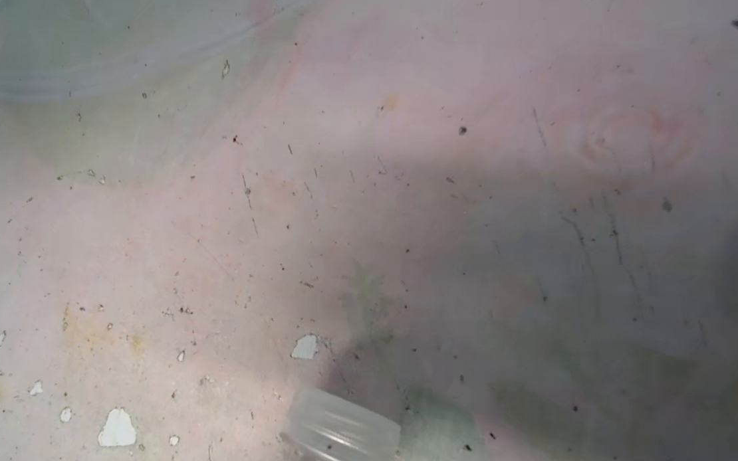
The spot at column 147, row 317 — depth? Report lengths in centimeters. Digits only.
19.9
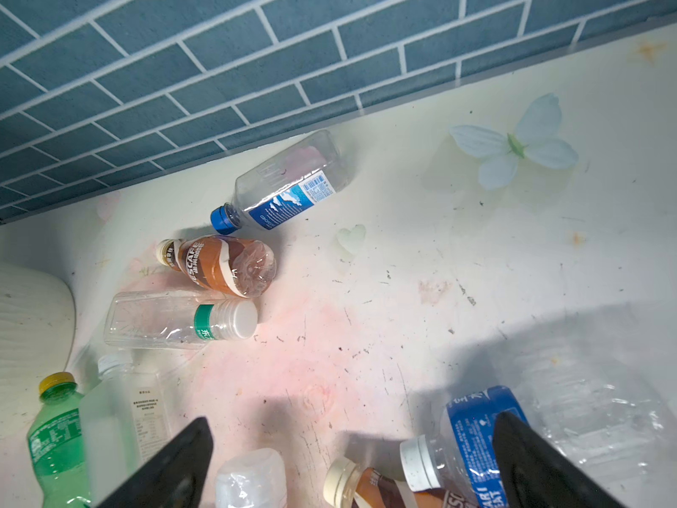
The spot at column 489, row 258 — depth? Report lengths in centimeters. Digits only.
26.5
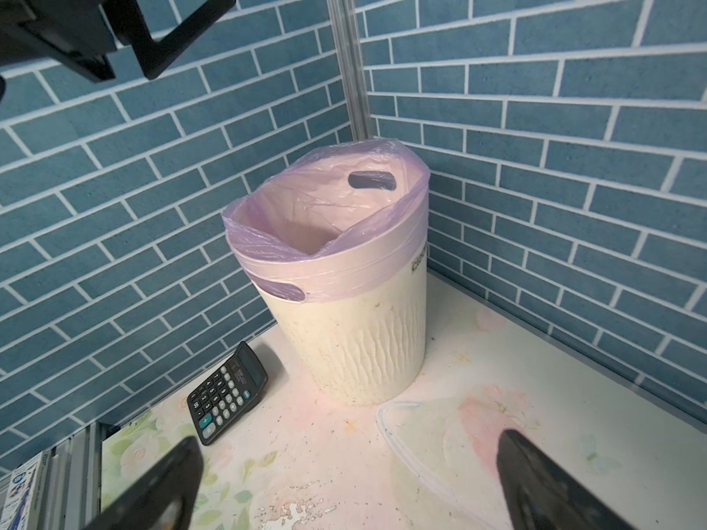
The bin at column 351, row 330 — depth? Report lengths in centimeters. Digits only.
35.9
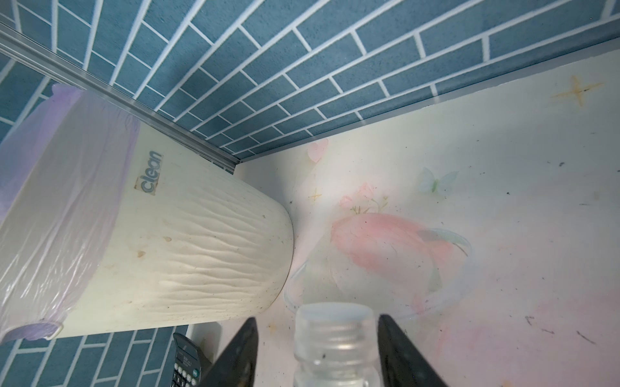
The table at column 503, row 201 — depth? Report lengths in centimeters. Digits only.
22.9
